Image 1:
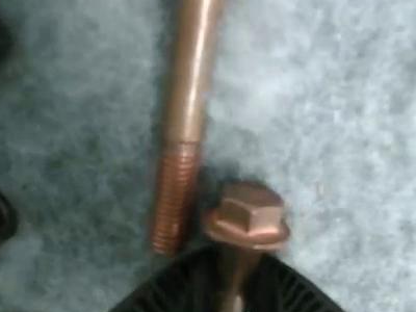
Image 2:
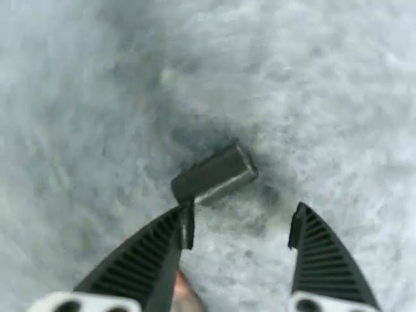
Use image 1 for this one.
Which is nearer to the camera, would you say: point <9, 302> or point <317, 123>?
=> point <317, 123>
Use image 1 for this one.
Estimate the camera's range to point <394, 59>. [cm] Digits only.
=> 9.5
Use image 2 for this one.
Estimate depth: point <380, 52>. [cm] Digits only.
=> 12.0
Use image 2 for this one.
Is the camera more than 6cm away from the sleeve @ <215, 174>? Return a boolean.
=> true
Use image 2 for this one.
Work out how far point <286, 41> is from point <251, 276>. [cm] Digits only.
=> 10.7
